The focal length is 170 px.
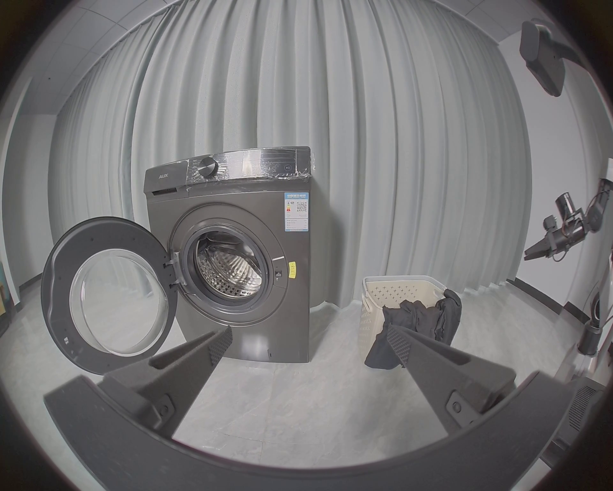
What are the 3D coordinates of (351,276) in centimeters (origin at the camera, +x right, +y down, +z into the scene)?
(28.0, 19.2, 100.8)

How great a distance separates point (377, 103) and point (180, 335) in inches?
68.35

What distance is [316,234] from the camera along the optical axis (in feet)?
3.006

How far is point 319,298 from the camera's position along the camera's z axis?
106.5 centimetres

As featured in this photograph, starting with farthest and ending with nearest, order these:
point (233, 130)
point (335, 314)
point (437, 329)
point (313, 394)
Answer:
point (335, 314), point (233, 130), point (313, 394), point (437, 329)

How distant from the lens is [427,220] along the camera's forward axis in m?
0.919

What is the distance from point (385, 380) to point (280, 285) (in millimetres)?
607

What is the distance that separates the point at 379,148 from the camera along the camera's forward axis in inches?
31.66

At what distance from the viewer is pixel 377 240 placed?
37.04 inches

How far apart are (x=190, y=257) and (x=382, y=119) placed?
1.144 meters

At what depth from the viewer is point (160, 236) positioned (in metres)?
0.484

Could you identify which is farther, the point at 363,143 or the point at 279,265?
the point at 363,143

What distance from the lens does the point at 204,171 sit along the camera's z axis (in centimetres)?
41.1

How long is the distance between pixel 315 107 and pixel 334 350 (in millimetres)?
1235

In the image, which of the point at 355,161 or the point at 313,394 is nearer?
the point at 313,394

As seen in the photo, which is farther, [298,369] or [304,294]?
[298,369]

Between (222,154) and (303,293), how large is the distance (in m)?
0.501

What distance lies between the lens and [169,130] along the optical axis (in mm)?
744

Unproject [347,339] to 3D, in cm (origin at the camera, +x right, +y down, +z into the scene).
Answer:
(22.3, 49.8, 80.2)

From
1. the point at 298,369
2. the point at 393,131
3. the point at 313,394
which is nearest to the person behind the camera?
the point at 313,394

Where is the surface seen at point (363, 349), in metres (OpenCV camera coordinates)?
(0.257, 0.465, 0.647)

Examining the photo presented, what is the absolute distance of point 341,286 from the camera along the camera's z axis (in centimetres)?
100.7

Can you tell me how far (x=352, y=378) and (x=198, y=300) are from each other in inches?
27.62
